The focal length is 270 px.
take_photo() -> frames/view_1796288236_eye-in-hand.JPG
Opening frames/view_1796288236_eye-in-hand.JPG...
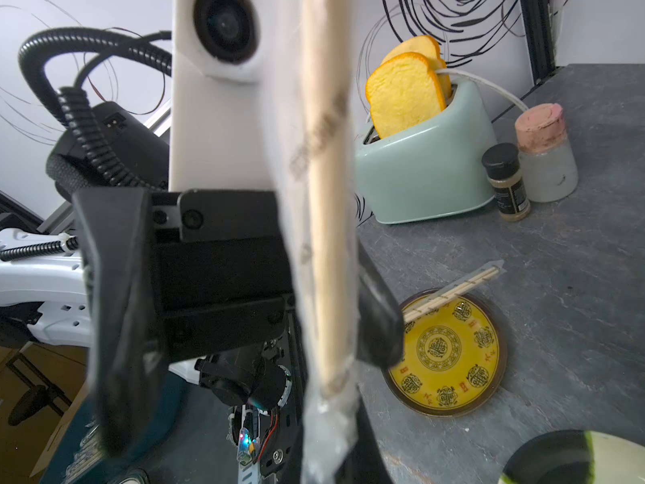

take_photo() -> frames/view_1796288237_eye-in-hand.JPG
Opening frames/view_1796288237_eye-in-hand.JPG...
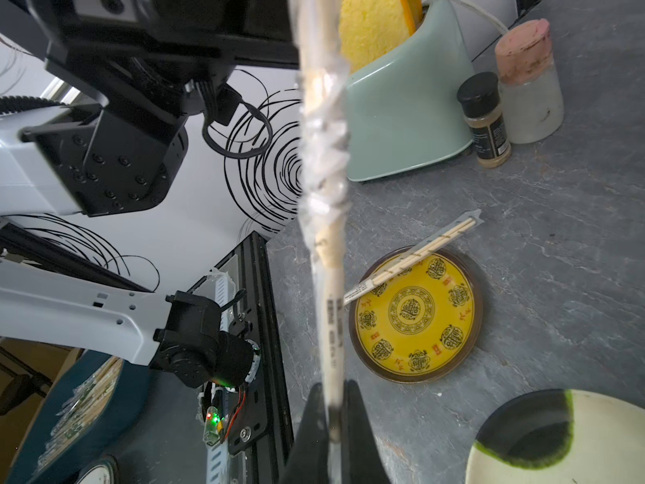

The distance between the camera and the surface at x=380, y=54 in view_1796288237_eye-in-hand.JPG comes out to 0.336 m.
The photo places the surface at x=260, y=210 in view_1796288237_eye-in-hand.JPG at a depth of 0.634 m.
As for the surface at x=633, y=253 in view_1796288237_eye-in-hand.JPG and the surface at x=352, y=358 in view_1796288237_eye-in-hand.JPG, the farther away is the surface at x=352, y=358 in view_1796288237_eye-in-hand.JPG.
